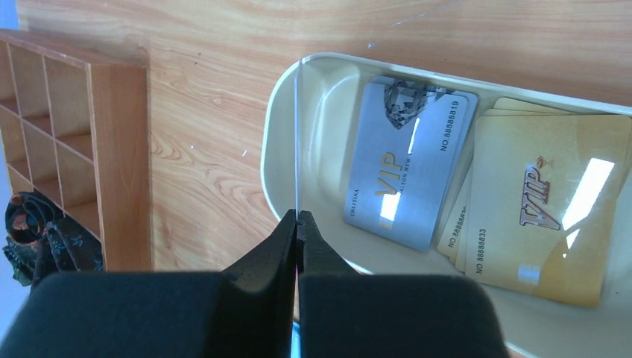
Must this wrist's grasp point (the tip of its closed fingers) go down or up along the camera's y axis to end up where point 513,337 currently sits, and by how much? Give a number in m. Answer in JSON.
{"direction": "down", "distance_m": 0.050}

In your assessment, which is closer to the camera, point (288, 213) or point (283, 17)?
point (288, 213)

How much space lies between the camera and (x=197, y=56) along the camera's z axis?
25.8 centimetres

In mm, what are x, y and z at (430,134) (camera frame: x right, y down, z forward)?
(60, -22, 164)

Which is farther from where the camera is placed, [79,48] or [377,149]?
[79,48]

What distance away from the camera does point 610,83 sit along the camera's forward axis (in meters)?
0.13

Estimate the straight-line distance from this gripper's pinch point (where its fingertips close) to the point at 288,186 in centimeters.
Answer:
5.0

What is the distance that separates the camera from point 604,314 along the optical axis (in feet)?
0.48

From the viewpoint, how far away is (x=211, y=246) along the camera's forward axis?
305 mm

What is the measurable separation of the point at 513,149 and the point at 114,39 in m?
0.36

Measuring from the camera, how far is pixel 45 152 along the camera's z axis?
15.17 inches

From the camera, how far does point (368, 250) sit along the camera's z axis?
184 millimetres

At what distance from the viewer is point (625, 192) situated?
0.13 m

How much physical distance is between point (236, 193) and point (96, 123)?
0.14m

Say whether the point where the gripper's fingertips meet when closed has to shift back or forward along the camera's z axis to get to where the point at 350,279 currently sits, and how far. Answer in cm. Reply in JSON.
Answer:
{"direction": "back", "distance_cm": 11.6}

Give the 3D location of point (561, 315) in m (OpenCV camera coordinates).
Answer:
(0.116, 0.065, 0.147)

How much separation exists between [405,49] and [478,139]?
0.202 feet

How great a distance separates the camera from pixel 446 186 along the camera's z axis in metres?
0.17

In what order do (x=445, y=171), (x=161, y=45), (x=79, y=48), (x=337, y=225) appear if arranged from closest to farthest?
(x=445, y=171) < (x=337, y=225) < (x=161, y=45) < (x=79, y=48)

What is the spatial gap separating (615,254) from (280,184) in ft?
0.53

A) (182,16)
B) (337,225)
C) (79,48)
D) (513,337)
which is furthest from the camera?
(79,48)

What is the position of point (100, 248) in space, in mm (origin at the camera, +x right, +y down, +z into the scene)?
(-221, 74, 330)

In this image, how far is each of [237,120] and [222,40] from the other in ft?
0.20

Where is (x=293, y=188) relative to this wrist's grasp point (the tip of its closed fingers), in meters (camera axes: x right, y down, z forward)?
(-0.006, -0.013, 0.050)

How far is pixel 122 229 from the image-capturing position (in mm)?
329

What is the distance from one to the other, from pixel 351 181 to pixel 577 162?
0.11m

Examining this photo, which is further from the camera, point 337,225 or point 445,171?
point 337,225
